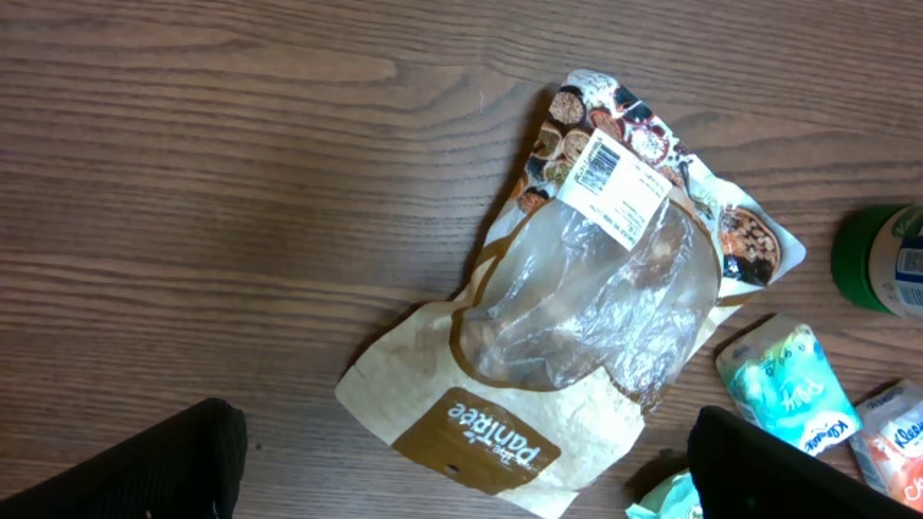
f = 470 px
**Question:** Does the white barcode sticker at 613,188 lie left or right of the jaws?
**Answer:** right

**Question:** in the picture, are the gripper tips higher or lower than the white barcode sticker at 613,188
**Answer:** lower

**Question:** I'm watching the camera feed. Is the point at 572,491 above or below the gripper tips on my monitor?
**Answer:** below

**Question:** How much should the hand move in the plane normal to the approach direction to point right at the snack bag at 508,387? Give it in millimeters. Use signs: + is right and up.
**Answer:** [22, -80]

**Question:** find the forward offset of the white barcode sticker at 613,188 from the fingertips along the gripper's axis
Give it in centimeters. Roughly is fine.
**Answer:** 14

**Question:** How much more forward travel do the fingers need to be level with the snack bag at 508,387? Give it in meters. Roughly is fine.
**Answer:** 0.10

